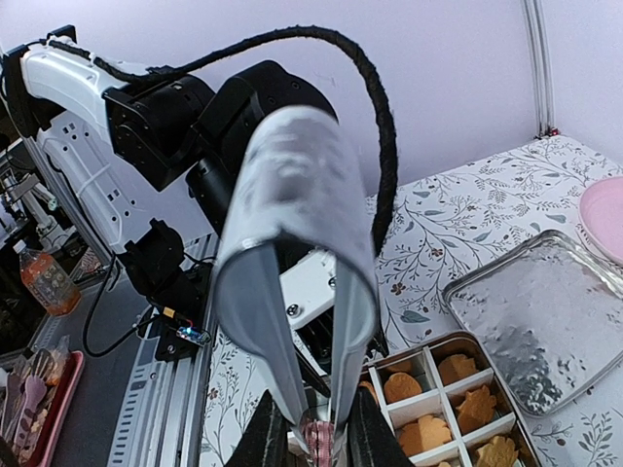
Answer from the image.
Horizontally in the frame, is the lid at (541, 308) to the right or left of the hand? right
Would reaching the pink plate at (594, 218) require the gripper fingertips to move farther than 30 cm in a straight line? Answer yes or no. yes
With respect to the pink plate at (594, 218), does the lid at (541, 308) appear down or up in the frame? down
